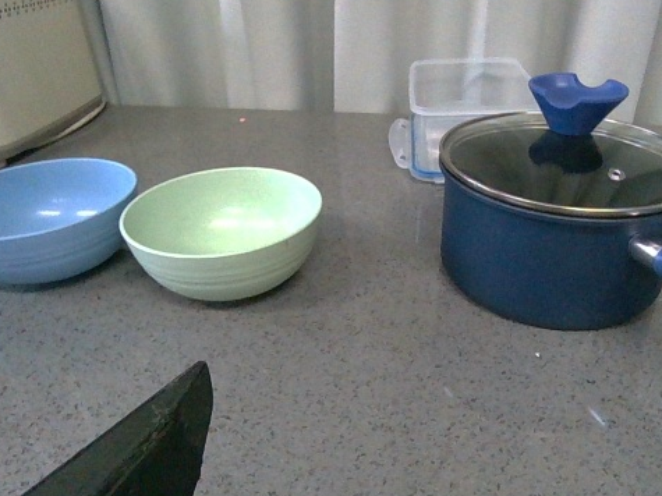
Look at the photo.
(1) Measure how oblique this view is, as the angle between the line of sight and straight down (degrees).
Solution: 60
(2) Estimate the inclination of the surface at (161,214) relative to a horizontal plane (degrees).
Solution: 63
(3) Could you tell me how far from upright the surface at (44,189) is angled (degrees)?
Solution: 33
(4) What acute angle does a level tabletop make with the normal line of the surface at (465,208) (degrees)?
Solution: 5
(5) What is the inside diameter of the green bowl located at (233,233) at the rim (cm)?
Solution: 12.8
